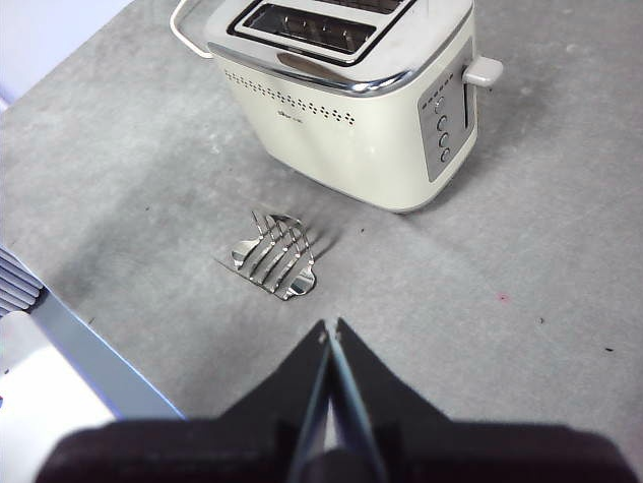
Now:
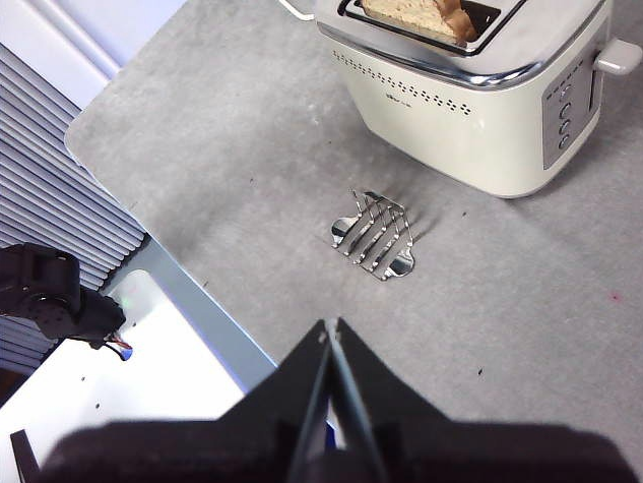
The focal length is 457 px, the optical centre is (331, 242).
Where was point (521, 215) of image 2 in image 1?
[414, 228]
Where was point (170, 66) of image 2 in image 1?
[64, 101]
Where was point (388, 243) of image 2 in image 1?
[289, 263]
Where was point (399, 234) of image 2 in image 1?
[300, 253]
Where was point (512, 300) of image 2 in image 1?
[410, 309]
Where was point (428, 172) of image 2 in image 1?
[327, 193]
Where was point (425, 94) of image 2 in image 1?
[312, 106]
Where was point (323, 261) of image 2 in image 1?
[223, 286]
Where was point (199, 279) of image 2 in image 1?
[84, 315]
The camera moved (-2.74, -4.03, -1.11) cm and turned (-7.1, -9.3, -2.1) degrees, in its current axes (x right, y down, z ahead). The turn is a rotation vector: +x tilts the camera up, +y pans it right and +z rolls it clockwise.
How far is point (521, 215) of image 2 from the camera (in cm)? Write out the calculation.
Same point in image 1: (414, 228)
Lens distortion: small
Corrected for the turn = (414, 228) rotated by (7.1, 9.3, 2.1) degrees = (497, 173)
Disparity in y = 173 - 215 = -42 px
Pixels from centre = 173 - 242 = -69 px
Depth = (focal length * move down - pixels from centre * move ahead) / disparity = (457 * (-4.03) - (-69) * (-1.11)) / (-42) = (-1841.71 - 76.59) / (-42) = -1918.3 / (-42) = 45.7 cm
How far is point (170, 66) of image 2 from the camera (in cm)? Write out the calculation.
Same point in image 1: (64, 101)
Lens distortion: small
Corrected for the turn = (64, 101) rotated by (7.1, 9.3, 2.1) degrees = (152, 42)
Disparity in y = 42 - 66 = -24 px
Pixels from centre = 42 - 242 = -200 px
Depth = (focal length * move down - pixels from centre * move ahead) / disparity = (457 * (-4.03) - (-200) * (-1.11)) / (-24) = (-1841.71 - 222) / (-24) = -2063.71 / (-24) = 86.0 cm
